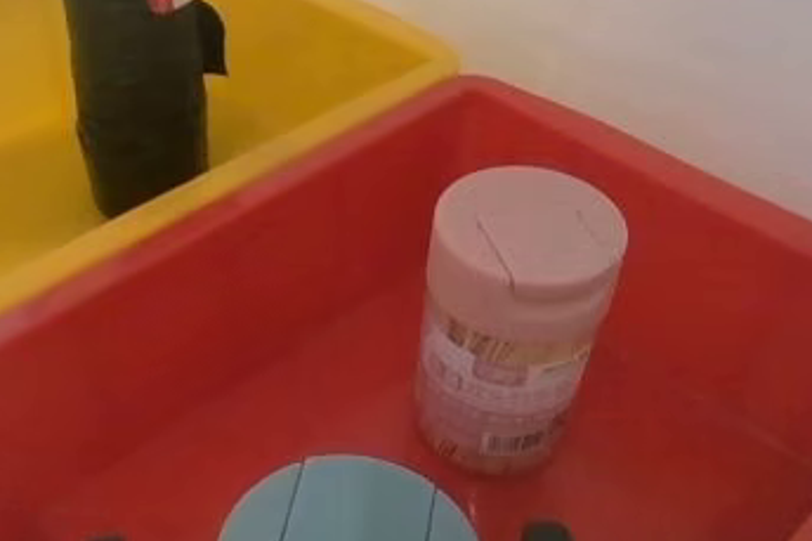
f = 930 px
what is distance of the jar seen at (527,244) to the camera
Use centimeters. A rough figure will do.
23 cm

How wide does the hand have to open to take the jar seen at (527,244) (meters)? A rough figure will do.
0.04 m

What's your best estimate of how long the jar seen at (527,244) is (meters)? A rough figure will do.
0.09 m

